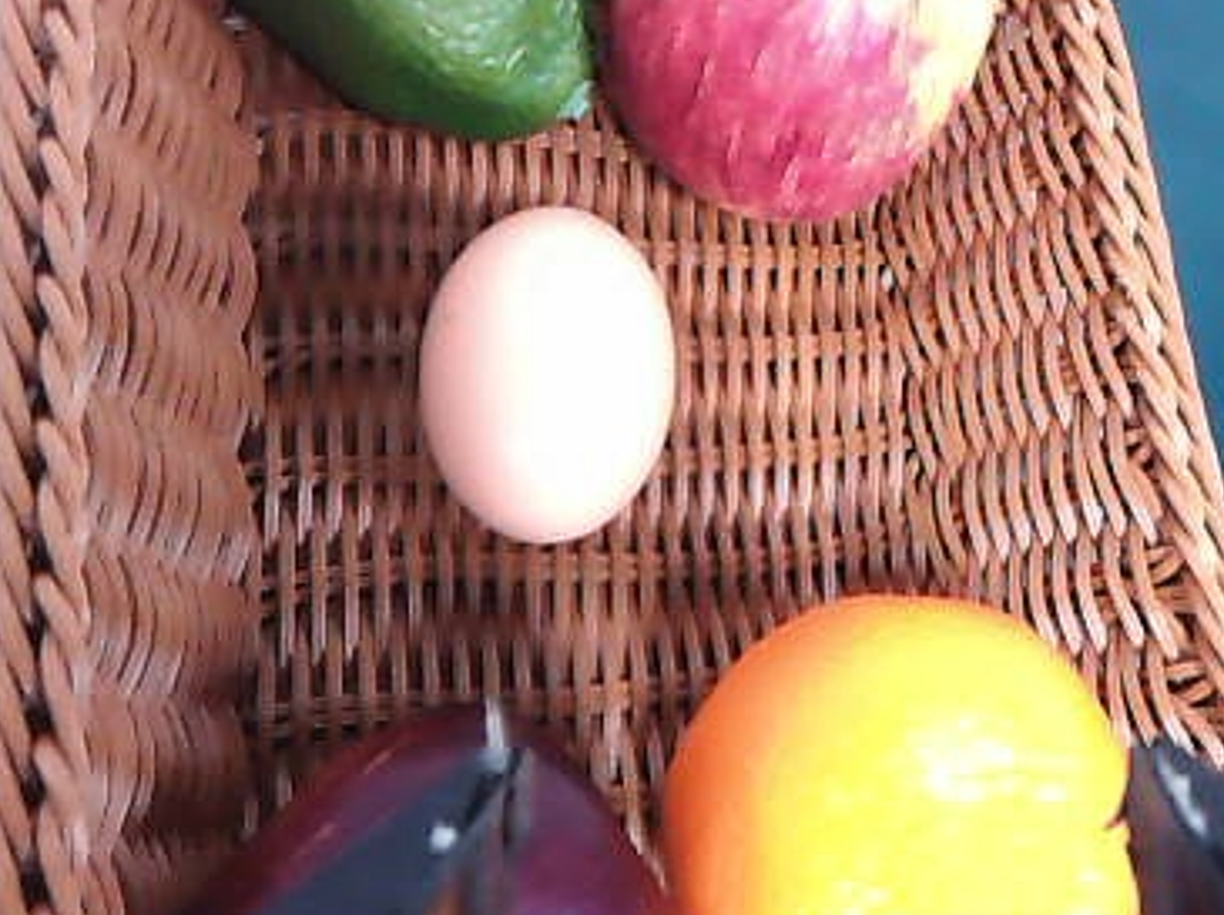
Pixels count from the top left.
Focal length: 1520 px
Between the basket and the egg, the one that lies farther from the camera is the egg.
The span of the egg from edge to edge is 4.3cm.
The vector from the basket seen at (98, 460) to the egg seen at (551, 370) has a length of 6.9cm.
